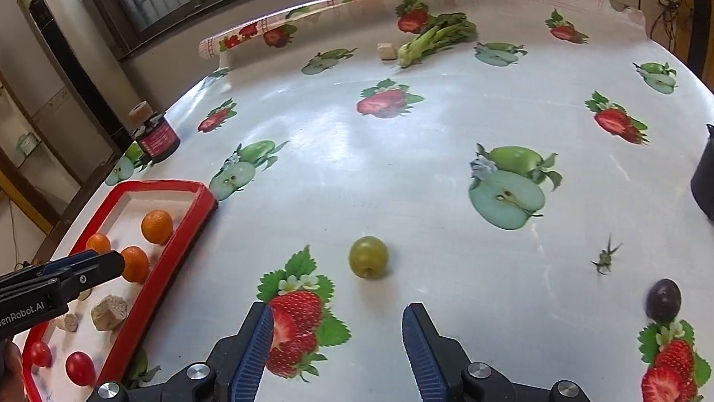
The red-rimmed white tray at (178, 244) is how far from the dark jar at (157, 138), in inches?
About 9.4 inches.
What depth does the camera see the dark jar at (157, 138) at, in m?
About 0.398 metres from the camera.
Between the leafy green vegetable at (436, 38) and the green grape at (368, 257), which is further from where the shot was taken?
I think the leafy green vegetable.
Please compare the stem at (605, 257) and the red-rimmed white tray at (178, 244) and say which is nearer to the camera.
The closer one is the stem.
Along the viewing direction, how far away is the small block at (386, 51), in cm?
The small block at (386, 51) sits about 38.9 centimetres away.
